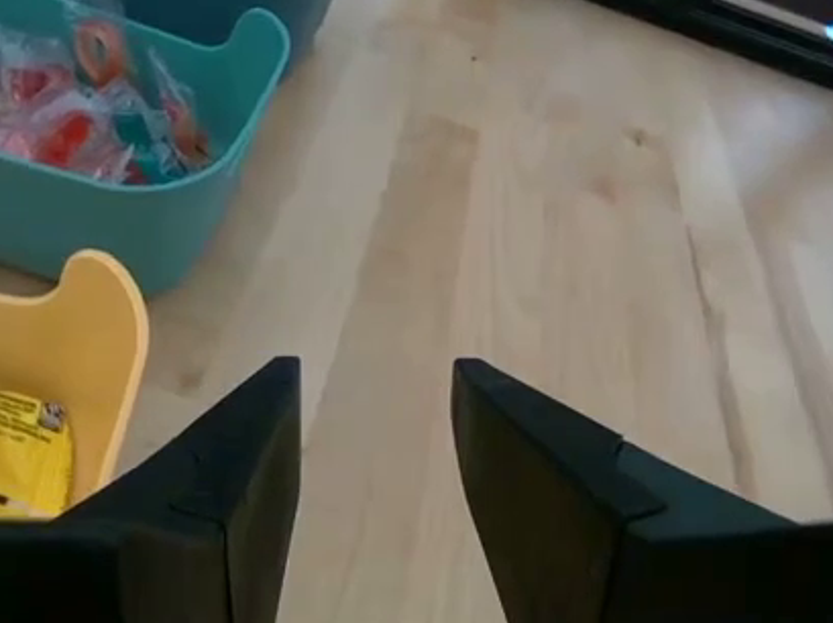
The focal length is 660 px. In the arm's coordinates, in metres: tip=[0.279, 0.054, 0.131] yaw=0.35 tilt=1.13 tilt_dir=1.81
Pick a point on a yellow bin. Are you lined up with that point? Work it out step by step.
Yellow bin: pixel (88, 306)
Spot straight below the gripper: below the image
Offset right in the image: about -0.065 m
Offset up in the image: about 0.063 m
Image right, in the arm's axes = (cos(yaw), sin(yaw)) = (cos(0.35), sin(0.35)) = (0.939, 0.343)
Image up, in the arm's axes = (-sin(yaw), cos(yaw)) = (-0.343, 0.939)
Move = offset right * image right + offset up * image up = -0.065 * (0.939, 0.343) + 0.063 * (-0.343, 0.939) = (-0.083, 0.037) m
New position = tip + move = (0.279, 0.054) + (-0.083, 0.037) = (0.196, 0.091) m
Length of the move = sqrt((-0.083)^2 + 0.037^2) = 0.091 m
Lined up (within 0.02 m)? 0.091 >= 0.02, so no
